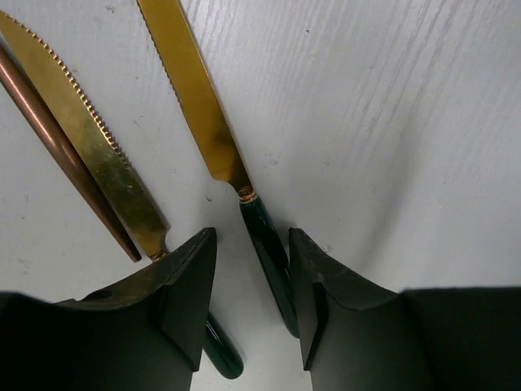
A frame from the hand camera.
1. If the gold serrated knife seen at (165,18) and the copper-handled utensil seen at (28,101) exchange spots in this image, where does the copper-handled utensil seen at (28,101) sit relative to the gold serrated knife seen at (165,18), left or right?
right
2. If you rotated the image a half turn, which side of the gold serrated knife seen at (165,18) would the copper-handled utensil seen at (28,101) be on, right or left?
right
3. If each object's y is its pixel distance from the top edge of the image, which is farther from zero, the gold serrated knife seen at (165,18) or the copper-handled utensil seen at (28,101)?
the copper-handled utensil
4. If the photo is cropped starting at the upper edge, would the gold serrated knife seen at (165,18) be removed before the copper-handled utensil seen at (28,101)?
yes
